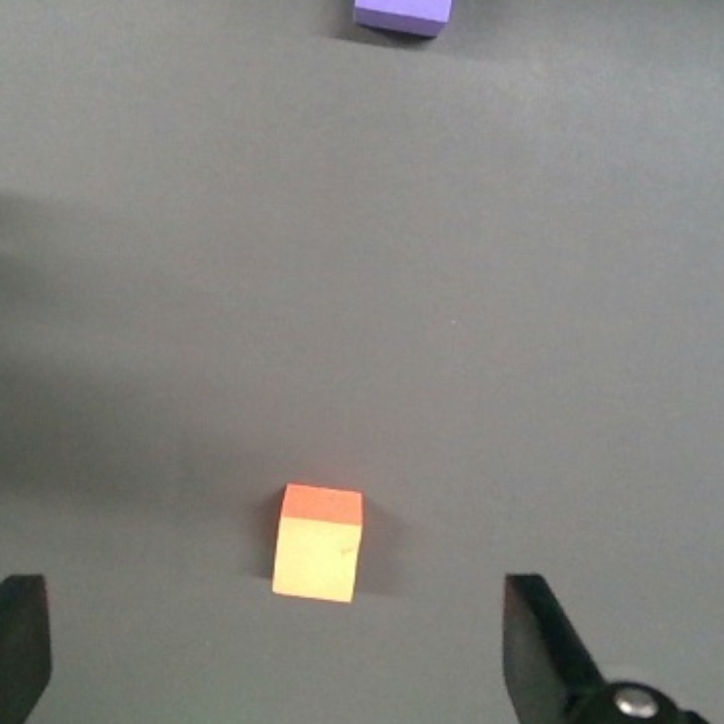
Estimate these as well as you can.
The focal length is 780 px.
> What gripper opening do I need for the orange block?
I'd put it at 6.2 centimetres.
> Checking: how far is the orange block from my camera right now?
It's 57.5 centimetres away.
